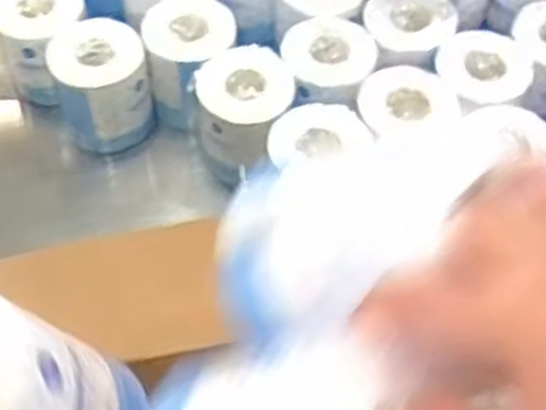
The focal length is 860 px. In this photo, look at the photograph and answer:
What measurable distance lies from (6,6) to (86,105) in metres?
0.152

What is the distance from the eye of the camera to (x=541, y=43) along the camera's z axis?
3.049ft

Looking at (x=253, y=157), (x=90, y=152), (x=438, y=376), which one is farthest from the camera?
(x=90, y=152)

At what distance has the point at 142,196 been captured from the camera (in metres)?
1.028

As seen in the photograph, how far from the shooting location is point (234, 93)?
2.915 feet

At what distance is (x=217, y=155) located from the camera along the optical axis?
2.998ft

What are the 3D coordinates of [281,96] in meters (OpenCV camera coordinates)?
(0.009, -0.112, 0.894)

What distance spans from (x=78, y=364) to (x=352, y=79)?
0.576 m

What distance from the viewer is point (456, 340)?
286mm

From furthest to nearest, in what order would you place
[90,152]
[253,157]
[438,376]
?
[90,152] → [253,157] → [438,376]

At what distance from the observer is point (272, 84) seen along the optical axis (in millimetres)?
898

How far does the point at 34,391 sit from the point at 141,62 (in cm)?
60.9

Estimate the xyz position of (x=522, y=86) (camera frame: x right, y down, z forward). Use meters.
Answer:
(0.264, -0.125, 0.923)

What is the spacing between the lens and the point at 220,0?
1.013 meters

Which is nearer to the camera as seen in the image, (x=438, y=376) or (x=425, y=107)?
(x=438, y=376)

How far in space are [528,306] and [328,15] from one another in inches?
27.72

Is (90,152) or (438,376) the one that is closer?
(438,376)

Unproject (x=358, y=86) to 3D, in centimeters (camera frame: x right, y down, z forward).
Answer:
(8.8, -12.1, 89.4)

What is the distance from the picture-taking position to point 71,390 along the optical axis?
0.371 m

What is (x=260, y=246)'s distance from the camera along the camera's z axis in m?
0.355

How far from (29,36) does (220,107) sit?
229 millimetres

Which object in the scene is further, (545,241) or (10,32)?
(10,32)

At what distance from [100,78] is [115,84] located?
0.053ft
